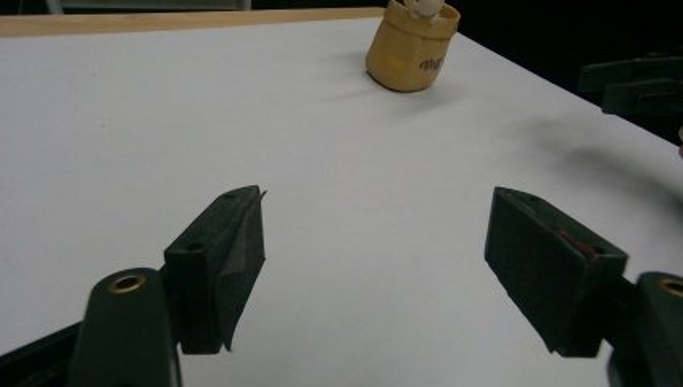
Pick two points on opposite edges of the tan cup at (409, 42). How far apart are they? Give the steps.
Actual size ~ 7.6 cm
Edge pixels: (377, 29), (444, 57)
Size in the image = sqrt((444 - 377)**2 + (57 - 29)**2) = 73 px
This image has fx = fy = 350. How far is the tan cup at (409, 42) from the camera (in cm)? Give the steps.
Depth = focal length * actual size / size in the image = 350 * 7.6 / 73 = 36.4 cm
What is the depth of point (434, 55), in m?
0.357
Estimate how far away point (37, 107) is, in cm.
23.9
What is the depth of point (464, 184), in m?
0.285
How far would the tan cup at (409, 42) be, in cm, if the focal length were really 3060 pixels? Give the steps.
Depth = focal length * actual size / size in the image = 3060 * 7.6 / 73 = 318.6 cm
